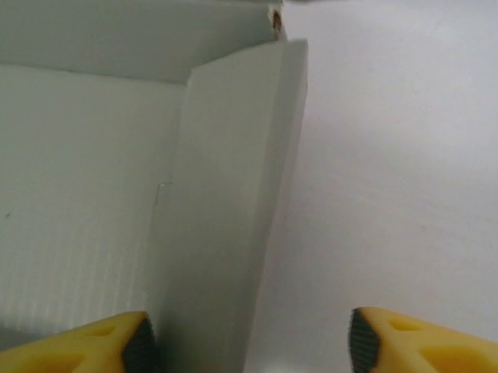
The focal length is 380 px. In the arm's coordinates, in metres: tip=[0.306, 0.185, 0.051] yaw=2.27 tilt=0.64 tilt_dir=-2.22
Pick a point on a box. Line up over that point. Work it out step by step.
Box: at (121, 90)
Spot straight below the gripper: (253, 328)
Gap right in the picture ≈ -0.054 m
Gap up in the picture ≈ 0.078 m
Picture right, in the arm's axes = (cos(yaw), sin(yaw)) = (cos(2.27), sin(2.27)) = (-0.644, 0.765)
Picture up, in the arm's axes = (-sin(yaw), cos(yaw)) = (-0.765, -0.644)
Move = gap right × picture right + gap up × picture up = -0.054 × (-0.644, 0.765) + 0.078 × (-0.765, -0.644) = (-0.025, -0.092) m
Goal = tip + move = (0.306, 0.185) + (-0.025, -0.092) = (0.281, 0.093) m
Length of the move = √((-0.025)² + (-0.092)²) = 0.095 m
Lined up already (within 0.02 m)? 0.095 ≥ 0.02, so no
